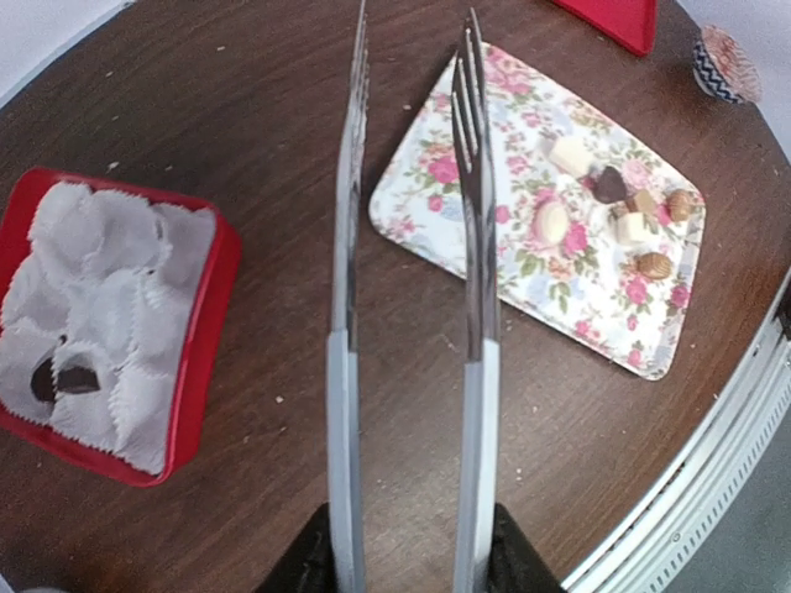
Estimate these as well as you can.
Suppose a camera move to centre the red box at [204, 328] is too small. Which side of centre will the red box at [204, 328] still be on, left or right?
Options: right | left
left

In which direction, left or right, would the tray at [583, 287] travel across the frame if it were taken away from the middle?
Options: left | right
right

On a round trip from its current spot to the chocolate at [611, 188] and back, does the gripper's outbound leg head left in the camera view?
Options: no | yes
no

